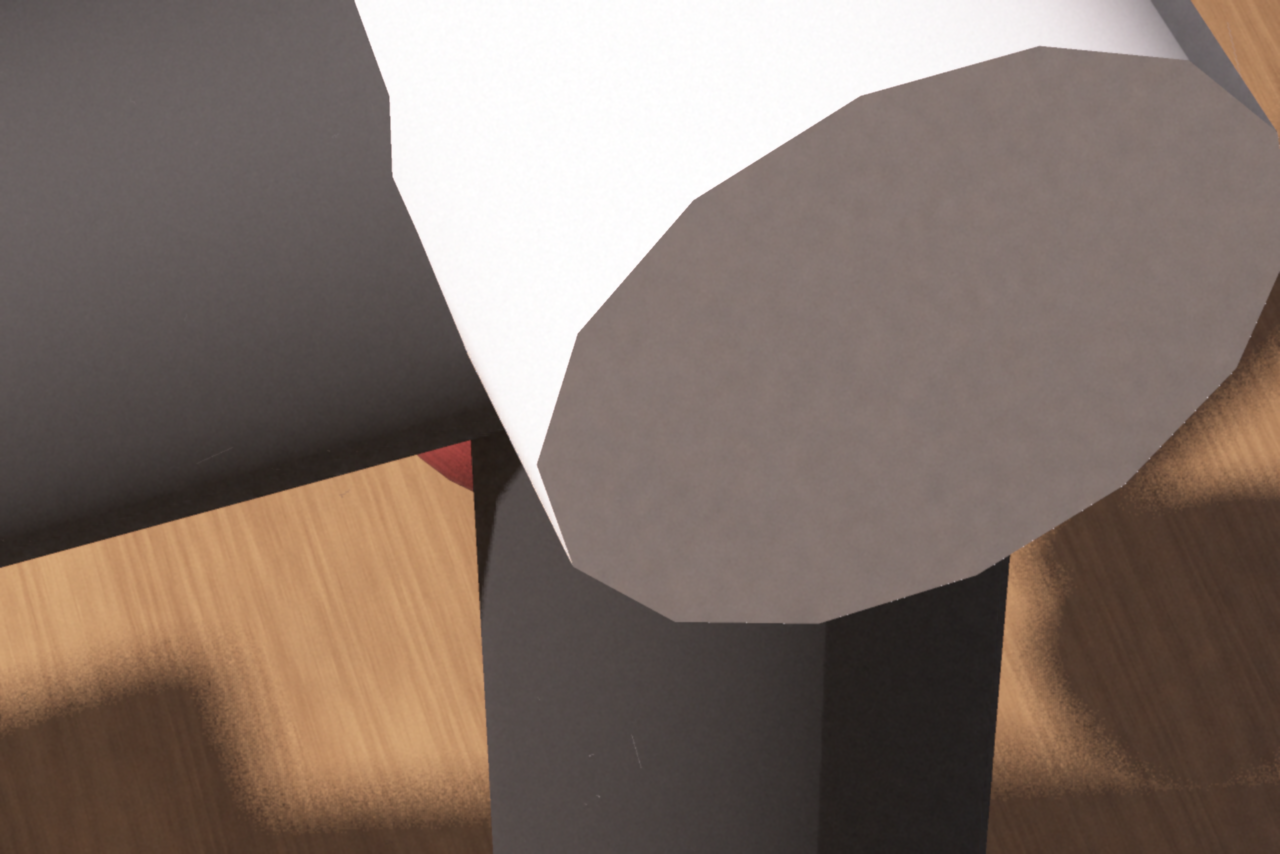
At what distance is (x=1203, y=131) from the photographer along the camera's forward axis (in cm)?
55.0

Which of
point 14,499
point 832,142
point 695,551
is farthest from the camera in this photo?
point 14,499

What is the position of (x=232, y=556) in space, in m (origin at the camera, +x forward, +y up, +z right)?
(1.144, -0.030, -0.095)

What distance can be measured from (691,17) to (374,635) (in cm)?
60.5

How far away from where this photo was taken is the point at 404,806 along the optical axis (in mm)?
1099

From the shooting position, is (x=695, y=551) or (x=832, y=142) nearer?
(x=832, y=142)

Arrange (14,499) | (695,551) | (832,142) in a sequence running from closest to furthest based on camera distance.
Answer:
(832,142)
(695,551)
(14,499)

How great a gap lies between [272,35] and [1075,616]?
0.58 metres

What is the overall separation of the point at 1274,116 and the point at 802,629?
64.1 cm

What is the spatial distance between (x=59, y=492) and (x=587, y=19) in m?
0.12

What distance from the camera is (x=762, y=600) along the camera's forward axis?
1.917ft

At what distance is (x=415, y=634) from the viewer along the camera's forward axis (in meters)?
1.13

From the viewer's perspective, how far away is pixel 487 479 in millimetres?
636

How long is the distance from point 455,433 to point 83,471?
0.158 ft

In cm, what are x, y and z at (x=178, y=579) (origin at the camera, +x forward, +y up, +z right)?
(113.9, -3.5, -10.7)

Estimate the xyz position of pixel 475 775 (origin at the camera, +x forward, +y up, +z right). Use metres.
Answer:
(1.105, -0.079, -0.037)

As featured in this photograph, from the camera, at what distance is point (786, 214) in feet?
1.75

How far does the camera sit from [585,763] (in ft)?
2.15

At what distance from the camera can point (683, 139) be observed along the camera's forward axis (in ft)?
1.73

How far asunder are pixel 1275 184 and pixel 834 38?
0.06 m

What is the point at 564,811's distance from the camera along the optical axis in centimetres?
66.9

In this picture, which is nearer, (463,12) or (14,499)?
(463,12)
